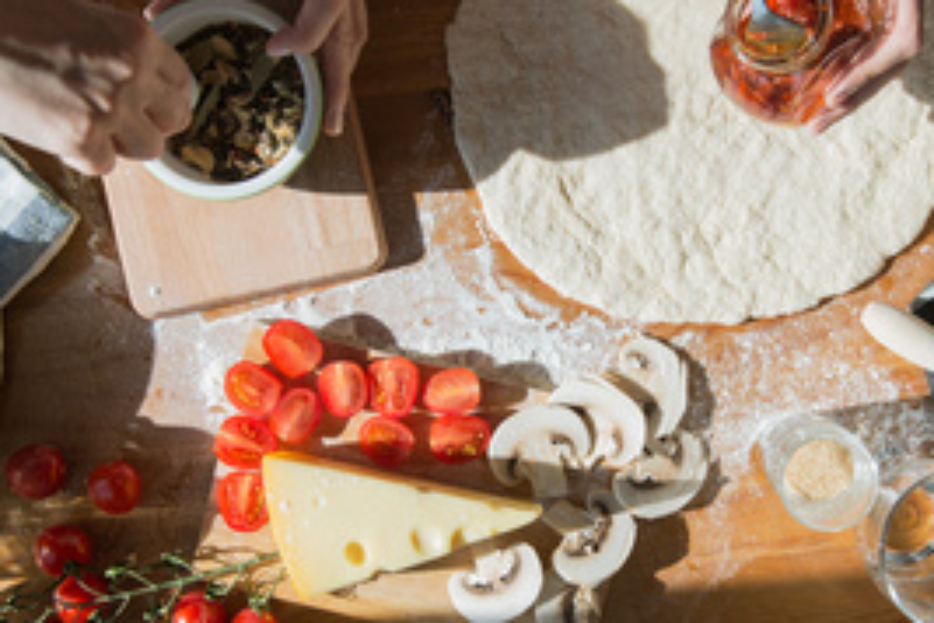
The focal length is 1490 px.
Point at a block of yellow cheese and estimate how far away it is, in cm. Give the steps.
Position in the image: (372, 519)
Endpoints: (271, 519), (533, 519)
Span in the image = 533 − 271 = 262 px
Actual span ≈ 13.0 cm
Distance from the camera = focal length × actual span ÷ span in the image = 1490 × 13.0 ÷ 262 = 73.9 cm
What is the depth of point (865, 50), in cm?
68.1
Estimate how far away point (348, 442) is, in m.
0.78
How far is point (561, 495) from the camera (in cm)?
76.1
